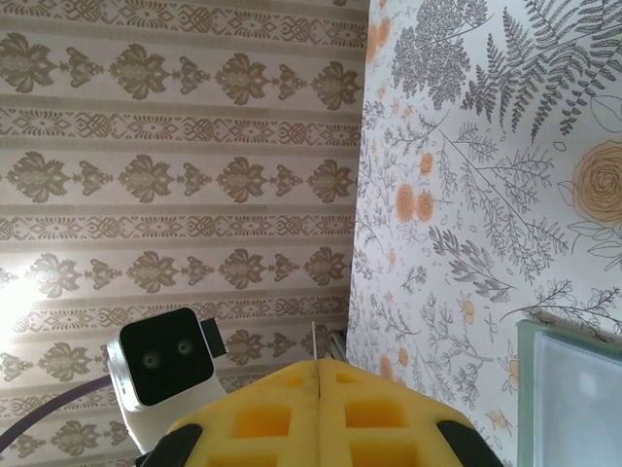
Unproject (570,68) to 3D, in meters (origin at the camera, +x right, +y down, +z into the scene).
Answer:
(0.139, -0.089, 0.203)

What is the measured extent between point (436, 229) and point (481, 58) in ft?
0.45

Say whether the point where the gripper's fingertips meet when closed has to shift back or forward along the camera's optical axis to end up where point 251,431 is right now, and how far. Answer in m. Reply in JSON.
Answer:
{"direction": "back", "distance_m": 0.022}

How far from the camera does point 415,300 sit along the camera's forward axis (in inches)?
14.82

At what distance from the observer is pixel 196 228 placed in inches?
22.53

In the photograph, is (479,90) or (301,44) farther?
(301,44)

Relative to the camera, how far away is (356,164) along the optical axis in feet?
1.97

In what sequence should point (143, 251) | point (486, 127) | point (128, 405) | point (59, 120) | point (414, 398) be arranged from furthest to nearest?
point (143, 251)
point (59, 120)
point (486, 127)
point (128, 405)
point (414, 398)

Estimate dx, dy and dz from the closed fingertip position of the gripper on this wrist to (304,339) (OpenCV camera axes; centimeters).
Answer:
(-1.7, 14.9, 57.1)

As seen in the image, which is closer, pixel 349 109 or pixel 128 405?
pixel 128 405

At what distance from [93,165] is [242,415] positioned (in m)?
0.55

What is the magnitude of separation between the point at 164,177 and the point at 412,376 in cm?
41.7

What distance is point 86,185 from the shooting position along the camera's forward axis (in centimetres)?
52.2

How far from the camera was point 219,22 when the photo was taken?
0.51 meters

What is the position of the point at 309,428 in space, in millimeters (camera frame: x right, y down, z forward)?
(-1, 32, 61)

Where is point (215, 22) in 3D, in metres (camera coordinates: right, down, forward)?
(-0.132, -0.281, 0.504)

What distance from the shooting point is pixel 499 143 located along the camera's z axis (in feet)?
0.84

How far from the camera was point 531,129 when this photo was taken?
0.753 feet

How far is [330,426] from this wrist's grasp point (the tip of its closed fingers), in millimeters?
32

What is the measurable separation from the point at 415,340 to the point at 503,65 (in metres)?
0.25

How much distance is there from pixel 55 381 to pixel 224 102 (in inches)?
19.71

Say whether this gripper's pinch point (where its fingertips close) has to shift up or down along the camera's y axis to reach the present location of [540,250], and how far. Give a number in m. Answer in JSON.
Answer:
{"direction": "up", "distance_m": 0.025}

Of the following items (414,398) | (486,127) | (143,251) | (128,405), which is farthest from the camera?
(143,251)

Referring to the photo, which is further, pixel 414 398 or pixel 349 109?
pixel 349 109

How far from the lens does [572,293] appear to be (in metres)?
0.20

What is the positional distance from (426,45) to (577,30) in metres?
0.17

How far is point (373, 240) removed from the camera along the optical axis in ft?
1.57
